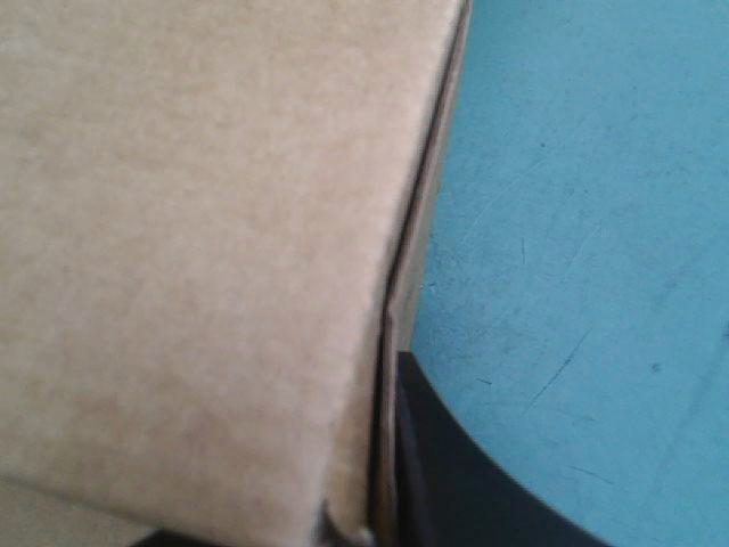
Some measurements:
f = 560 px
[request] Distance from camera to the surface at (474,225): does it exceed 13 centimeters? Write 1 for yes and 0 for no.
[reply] 1
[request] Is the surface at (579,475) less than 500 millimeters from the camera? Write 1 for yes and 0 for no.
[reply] 1
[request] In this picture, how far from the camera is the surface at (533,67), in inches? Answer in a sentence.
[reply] The camera is separated from the surface at (533,67) by 11.6 inches.
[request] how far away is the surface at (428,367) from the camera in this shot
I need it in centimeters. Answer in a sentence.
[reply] The camera sees the surface at (428,367) at a depth of 25.8 centimeters.
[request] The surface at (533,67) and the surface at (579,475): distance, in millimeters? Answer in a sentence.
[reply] The surface at (533,67) and the surface at (579,475) sit about 198 millimeters from each other.
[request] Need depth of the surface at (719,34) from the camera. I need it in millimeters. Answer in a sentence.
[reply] From the lens, the surface at (719,34) is about 291 millimeters away.
